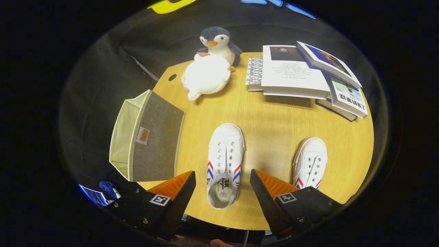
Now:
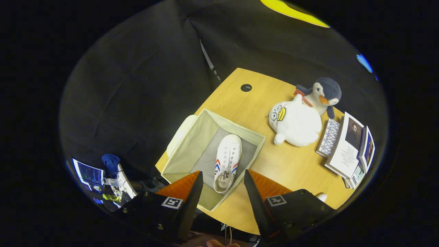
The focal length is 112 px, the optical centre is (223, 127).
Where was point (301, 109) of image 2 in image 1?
[200, 61]
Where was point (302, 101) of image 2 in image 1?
[199, 56]
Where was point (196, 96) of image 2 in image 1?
hidden
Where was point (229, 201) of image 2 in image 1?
hidden
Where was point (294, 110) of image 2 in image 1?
[192, 65]
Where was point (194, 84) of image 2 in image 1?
hidden
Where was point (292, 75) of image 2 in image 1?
hidden
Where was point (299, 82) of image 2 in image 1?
hidden
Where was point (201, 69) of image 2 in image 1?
[145, 82]
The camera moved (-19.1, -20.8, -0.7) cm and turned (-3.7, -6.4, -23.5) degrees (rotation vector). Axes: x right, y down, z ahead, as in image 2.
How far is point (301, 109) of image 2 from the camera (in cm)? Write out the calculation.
In image 1: (200, 61)
Lens distortion: too large to triangulate
Depth ≈ 29.1 cm
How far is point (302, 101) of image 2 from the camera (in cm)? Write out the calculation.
In image 1: (199, 56)
Lens distortion: too large to triangulate
Depth ≈ 30.5 cm
